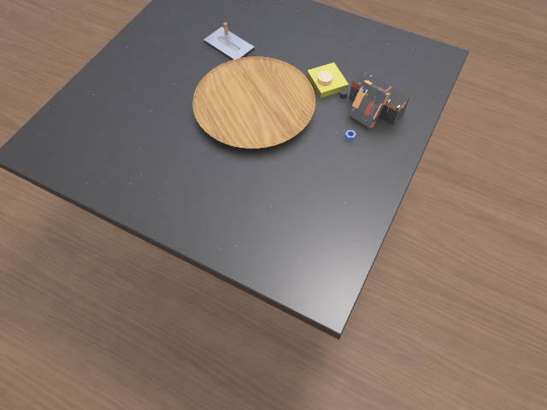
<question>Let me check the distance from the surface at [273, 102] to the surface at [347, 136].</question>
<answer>roughly 18 centimetres</answer>
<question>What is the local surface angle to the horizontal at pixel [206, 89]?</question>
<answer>roughly 22 degrees</answer>
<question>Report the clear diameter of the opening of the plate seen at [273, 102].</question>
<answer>roughly 25 centimetres</answer>
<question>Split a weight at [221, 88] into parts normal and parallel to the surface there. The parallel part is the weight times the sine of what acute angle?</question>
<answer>roughly 0 degrees</answer>
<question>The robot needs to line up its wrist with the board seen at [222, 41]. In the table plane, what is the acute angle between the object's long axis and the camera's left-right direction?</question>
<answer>roughly 42 degrees</answer>
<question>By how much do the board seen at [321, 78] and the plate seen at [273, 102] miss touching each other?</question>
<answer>roughly 1 centimetre</answer>
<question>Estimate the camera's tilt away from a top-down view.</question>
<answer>roughly 31 degrees</answer>
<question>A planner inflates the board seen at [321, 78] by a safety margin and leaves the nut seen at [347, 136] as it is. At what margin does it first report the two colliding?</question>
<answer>roughly 11 centimetres</answer>
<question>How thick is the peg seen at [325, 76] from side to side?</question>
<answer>roughly 3 centimetres</answer>
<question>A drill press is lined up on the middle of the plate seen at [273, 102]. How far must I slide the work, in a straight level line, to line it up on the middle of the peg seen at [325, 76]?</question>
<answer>roughly 16 centimetres</answer>
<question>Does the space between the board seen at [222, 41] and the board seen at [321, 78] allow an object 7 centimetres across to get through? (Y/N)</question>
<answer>Y</answer>
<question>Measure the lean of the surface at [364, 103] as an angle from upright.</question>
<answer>roughly 30 degrees</answer>
